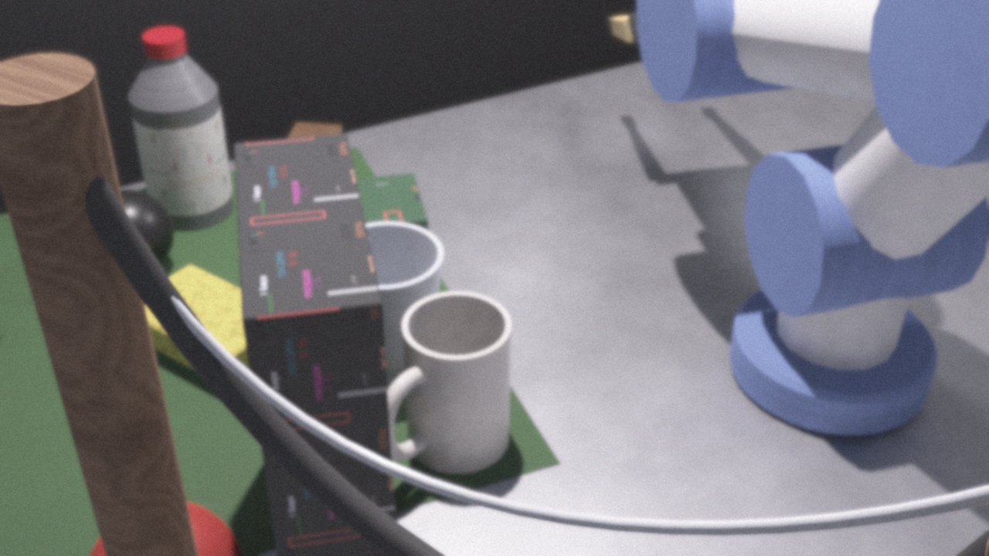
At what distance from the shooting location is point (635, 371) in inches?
31.48

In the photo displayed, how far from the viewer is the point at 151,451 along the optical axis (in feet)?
1.108

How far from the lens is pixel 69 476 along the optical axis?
712 millimetres

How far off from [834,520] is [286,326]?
12.44 inches

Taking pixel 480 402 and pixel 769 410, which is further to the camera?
pixel 769 410

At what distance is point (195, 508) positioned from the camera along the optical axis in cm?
60.2

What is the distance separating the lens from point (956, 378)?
79.7 centimetres

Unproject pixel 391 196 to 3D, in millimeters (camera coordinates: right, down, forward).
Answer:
(-83, -66, 926)

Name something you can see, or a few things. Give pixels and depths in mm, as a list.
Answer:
- mug [454,387]: 675 mm

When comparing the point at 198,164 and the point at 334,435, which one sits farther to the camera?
the point at 198,164

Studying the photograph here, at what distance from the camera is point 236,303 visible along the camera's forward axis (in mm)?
808

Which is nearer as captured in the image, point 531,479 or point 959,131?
point 959,131

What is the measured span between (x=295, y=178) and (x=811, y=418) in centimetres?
37.5

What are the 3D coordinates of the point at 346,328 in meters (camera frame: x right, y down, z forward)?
(-0.065, 0.022, 0.501)

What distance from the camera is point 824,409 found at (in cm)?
73.6

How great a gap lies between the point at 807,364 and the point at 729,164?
32.2 cm

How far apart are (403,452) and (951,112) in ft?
1.180

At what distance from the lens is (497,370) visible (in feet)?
2.239
